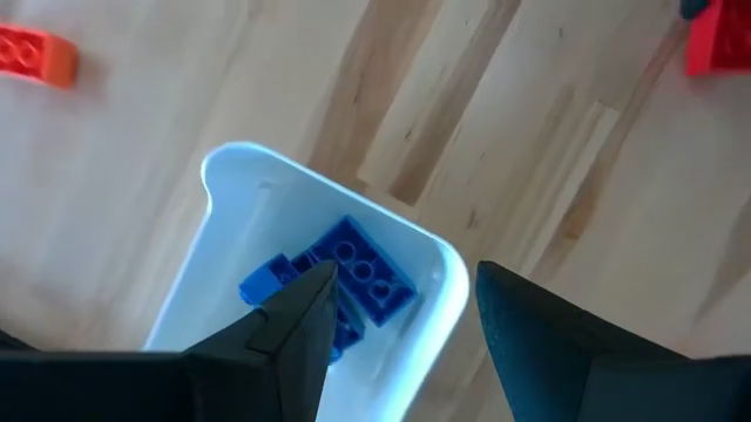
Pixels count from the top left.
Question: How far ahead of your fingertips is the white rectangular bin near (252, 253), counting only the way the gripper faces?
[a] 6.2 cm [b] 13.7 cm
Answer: b

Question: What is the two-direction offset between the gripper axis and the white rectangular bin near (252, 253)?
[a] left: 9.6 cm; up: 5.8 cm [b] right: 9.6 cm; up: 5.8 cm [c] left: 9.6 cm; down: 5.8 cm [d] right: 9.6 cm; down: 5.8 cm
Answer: c

